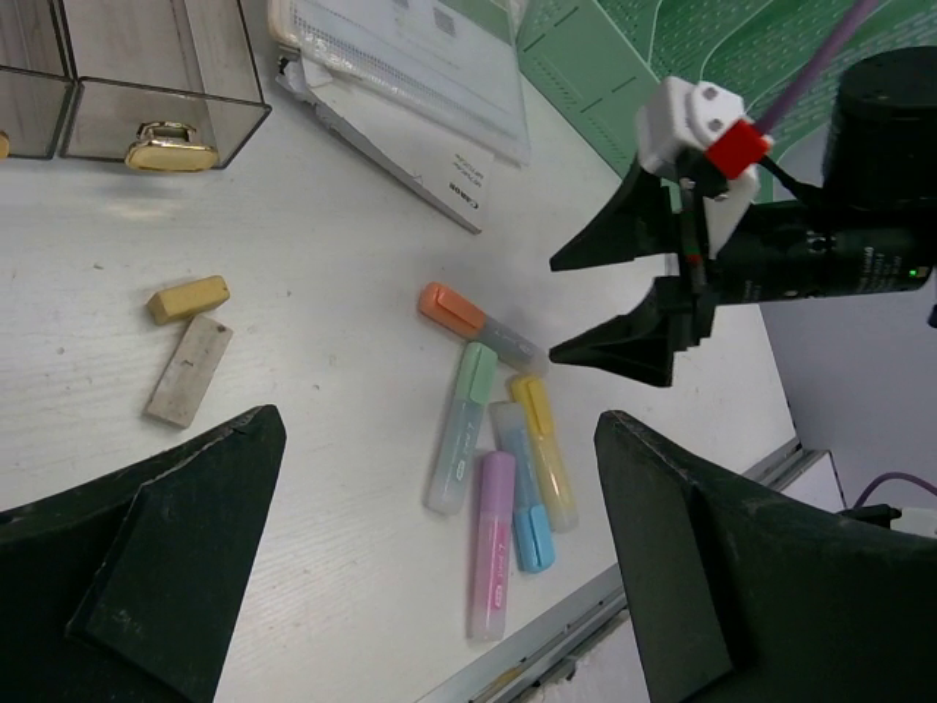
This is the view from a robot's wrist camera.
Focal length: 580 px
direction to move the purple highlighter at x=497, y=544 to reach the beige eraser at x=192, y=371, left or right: left
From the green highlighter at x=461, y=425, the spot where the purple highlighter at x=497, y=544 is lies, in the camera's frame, 2 cm right, 8 cm down and 1 cm back.
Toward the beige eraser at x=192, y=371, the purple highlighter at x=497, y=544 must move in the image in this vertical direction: up.
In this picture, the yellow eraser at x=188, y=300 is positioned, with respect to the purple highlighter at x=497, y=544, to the left.
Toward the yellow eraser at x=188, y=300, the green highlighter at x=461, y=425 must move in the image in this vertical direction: up.
